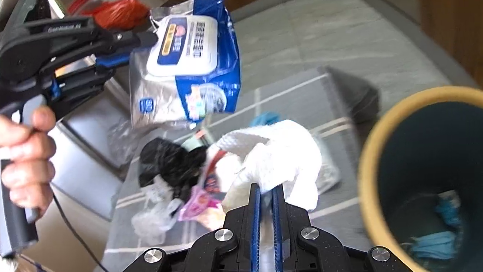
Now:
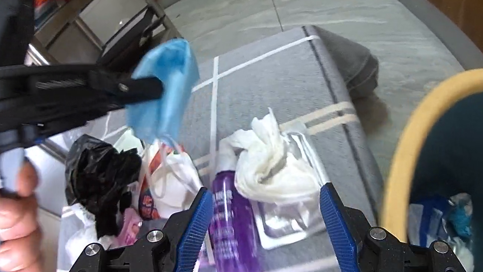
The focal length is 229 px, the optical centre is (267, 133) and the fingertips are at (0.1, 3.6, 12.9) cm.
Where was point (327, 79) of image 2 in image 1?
[334, 105]
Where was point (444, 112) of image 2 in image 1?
[403, 119]
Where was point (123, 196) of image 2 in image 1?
[193, 178]
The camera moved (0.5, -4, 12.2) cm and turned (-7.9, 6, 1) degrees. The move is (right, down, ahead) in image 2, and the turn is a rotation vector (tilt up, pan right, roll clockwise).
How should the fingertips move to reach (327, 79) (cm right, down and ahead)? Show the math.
Same point in image 1: (334, 105)
Lens distortion: too large to triangulate
Depth ≈ 22.5 cm
Right of the camera ≈ 6.1 cm
Down from the camera ≈ -5.5 cm
From the fingertips = (right, down, depth) − fingertips = (6.1, -5.5, 22.5) − (0.1, 3.6, 12.9) = (6.0, -9.1, 9.6) cm
Would closing now pinch that exact spot? no
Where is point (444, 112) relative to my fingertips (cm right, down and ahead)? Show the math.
Same point in image 1: (403, 119)
Lens distortion: too large to triangulate
Depth ≈ 14.1 cm
Right of the camera ≈ 14.1 cm
Down from the camera ≈ -1.7 cm
From the fingertips = (right, down, depth) − fingertips = (14.1, -1.7, 14.1) − (0.1, 3.6, 12.9) = (14.0, -5.3, 1.2) cm
Would closing now pinch that exact spot? no
